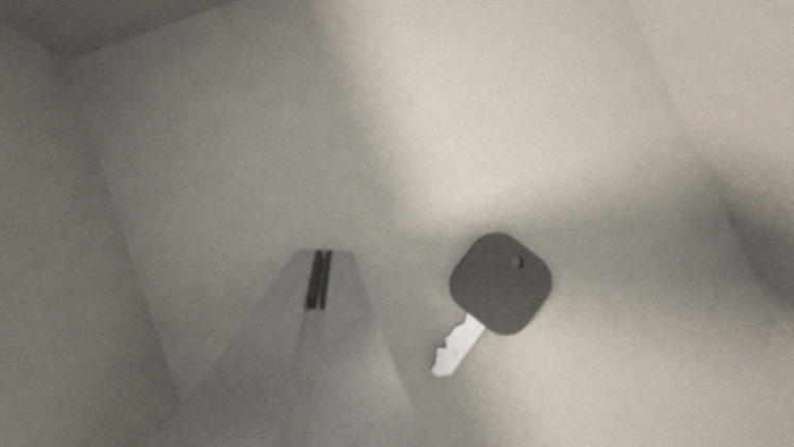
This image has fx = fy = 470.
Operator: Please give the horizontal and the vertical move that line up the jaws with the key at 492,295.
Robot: Shift 2.1 in to the right and 0.4 in down.
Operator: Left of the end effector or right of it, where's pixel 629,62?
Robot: From what I can see, right.
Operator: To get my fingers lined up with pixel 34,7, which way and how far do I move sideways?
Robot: 3.1 in to the left, more or less.
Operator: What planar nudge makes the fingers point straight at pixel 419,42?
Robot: It needs 1.2 in to the right and 2.5 in up.
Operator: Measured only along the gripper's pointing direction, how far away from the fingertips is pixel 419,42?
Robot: That'd be 1.4 in.
